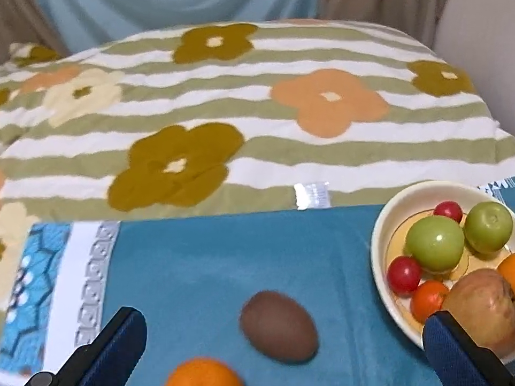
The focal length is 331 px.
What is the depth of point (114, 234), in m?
0.321
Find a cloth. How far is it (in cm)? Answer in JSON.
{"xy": [235, 254], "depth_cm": 31.4}
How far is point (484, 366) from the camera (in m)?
0.071
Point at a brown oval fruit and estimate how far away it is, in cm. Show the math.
Location: (280, 334)
Edges: (250, 298), (310, 359)
Size in the image = √((310 - 250)² + (359 - 298)²) = 86 px
Physical size ≈ 6.6 cm
Distance from the camera = focal length × physical size / size in the image = 331 × 6.6 / 86 = 25.4 cm
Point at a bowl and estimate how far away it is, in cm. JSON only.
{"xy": [381, 232], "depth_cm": 28.9}
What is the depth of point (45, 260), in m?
0.293
